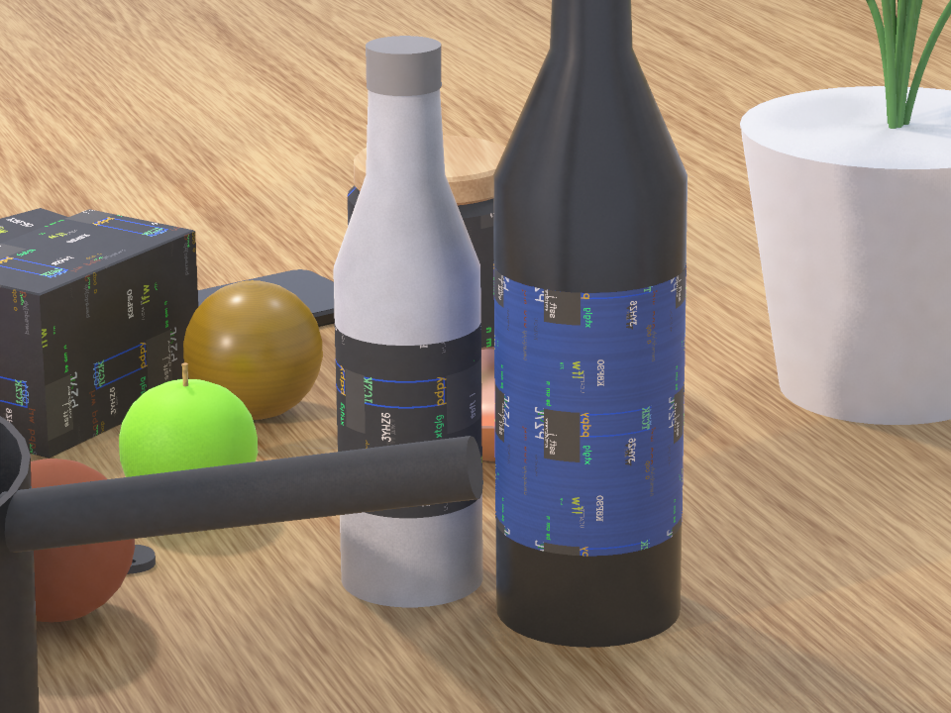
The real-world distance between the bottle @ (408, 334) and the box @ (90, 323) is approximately 0.26 m.
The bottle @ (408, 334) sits 1.20 m from the camera.
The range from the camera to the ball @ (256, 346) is 1.41 m.
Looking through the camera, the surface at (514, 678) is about 1.18 m away.
